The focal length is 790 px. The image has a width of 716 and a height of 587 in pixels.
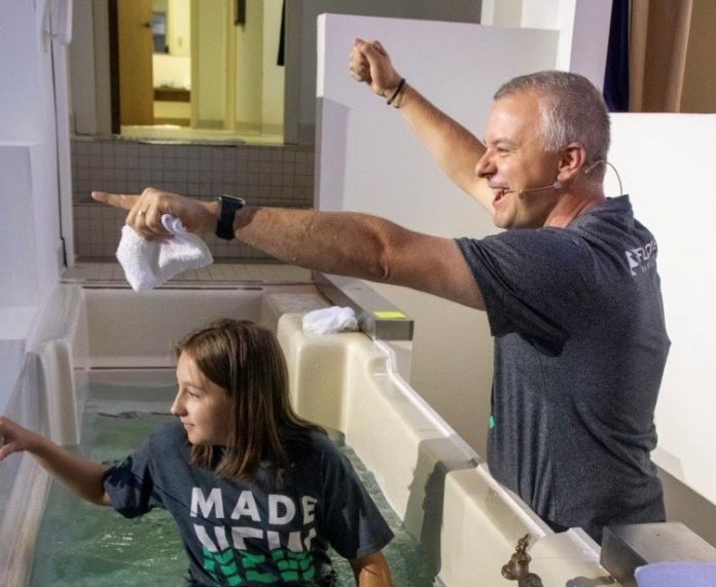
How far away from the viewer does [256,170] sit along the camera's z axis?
3764mm

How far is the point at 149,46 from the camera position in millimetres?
6066

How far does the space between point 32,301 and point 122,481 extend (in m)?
0.95

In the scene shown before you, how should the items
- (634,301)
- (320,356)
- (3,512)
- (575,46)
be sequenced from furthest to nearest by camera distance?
(575,46) → (320,356) → (3,512) → (634,301)

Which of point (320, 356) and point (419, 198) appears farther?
point (419, 198)

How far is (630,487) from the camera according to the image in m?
1.25

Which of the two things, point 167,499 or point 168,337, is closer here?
point 167,499

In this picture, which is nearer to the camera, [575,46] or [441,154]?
[441,154]

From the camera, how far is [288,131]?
4289mm

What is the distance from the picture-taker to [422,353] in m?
2.77

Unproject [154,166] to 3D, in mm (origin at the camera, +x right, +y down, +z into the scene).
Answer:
(-946, -594, 3664)

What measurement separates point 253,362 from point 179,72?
23.9ft

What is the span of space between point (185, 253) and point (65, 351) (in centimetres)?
105

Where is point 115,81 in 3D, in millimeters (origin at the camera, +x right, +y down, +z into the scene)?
(-1248, -1091, 4051)

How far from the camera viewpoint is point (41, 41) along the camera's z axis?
2.20 meters

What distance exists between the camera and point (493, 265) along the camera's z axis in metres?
1.05

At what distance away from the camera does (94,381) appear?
8.59ft

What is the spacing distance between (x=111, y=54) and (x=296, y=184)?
1188 millimetres

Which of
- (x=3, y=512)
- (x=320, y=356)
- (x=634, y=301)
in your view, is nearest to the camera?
(x=634, y=301)

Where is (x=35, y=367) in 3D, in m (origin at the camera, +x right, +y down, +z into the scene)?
(-0.75, 0.17, 1.83)

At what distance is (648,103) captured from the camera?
276cm

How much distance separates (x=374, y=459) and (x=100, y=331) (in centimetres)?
130

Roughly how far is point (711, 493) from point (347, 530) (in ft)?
3.95
